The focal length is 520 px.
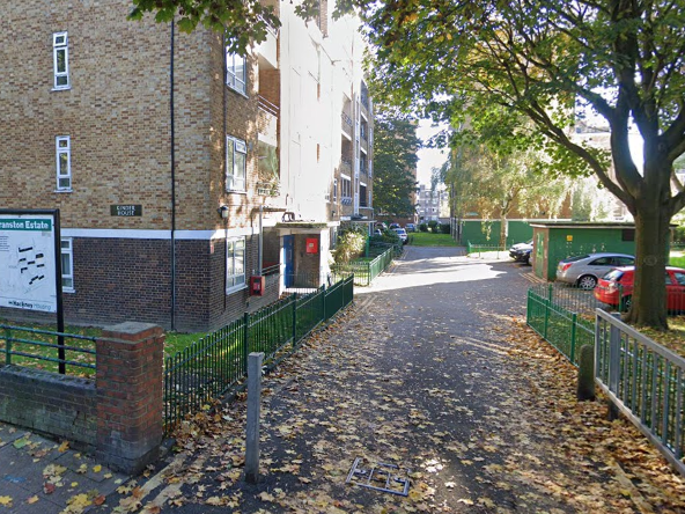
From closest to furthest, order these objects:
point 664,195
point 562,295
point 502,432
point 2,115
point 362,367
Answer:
point 502,432
point 362,367
point 664,195
point 2,115
point 562,295

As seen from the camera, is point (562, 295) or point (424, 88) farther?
point (562, 295)

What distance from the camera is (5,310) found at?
1584 cm

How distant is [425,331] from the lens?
42.4 feet

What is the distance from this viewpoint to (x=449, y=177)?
41822 mm

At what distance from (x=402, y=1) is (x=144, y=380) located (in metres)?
6.81

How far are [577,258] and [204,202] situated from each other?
52.2 ft

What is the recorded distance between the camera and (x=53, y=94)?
14.1 m

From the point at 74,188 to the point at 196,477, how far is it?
11.2m

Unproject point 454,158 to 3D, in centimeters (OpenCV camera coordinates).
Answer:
(949, -839, 4364)

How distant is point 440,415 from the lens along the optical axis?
7162mm

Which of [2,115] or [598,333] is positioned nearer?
[598,333]

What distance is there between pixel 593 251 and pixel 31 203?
898 inches

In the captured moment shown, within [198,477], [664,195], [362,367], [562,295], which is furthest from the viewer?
[562,295]

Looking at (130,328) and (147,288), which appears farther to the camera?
(147,288)

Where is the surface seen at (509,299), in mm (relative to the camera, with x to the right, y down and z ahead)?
(6100, 1538, 18687)

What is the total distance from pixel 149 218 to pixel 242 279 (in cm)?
337

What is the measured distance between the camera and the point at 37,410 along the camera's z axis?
596 centimetres

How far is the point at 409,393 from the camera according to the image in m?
8.14

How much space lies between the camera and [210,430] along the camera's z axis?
642cm

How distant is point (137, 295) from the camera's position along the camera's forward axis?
13680mm

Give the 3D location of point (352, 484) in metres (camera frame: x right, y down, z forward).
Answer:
(0.10, 2.29, 5.21)

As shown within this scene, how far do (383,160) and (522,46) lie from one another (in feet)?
167
